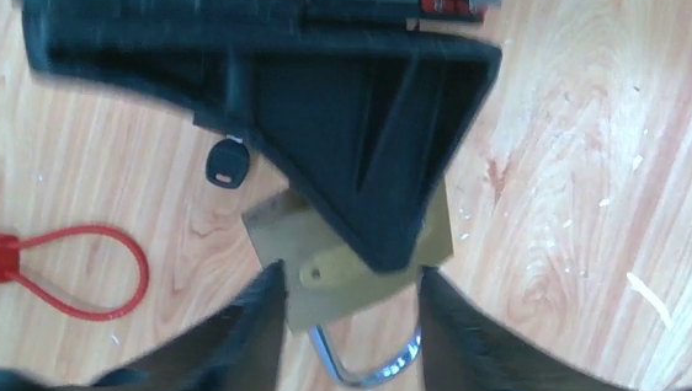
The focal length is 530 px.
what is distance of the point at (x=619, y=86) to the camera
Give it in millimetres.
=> 275
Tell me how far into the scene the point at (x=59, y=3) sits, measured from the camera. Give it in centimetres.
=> 8.5
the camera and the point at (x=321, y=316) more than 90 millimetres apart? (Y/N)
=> Y
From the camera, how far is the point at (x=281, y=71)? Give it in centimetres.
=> 12.0
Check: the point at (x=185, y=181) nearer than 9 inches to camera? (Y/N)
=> N
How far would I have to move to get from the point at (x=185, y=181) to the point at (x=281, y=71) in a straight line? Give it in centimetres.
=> 24.2
